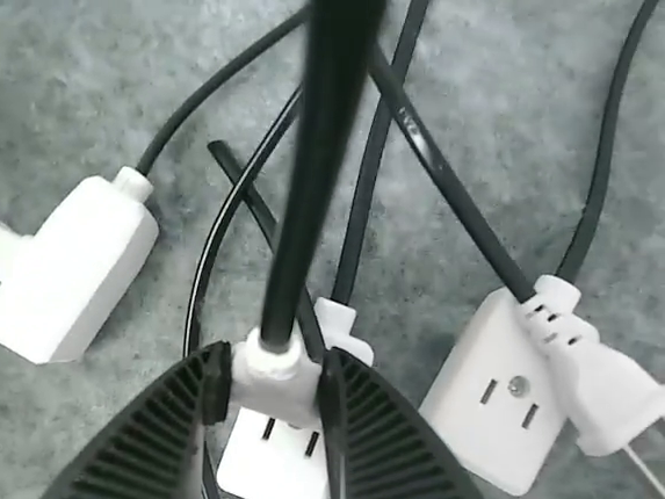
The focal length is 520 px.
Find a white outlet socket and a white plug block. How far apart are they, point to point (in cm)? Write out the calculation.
White outlet socket: pixel (270, 476), depth ≈ 13.9 cm
White plug block: pixel (67, 284), depth ≈ 13.3 cm
Difference across the image ≈ 7.2 cm
Depth difference = 13.9 − 13.3 = 0.6 cm
Total distance = √(difference across the image² + depth difference²) = √(7.2² + 0.6²) = 7.2 cm
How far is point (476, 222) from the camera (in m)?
0.140
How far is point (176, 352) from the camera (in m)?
0.159
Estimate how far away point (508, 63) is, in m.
0.164
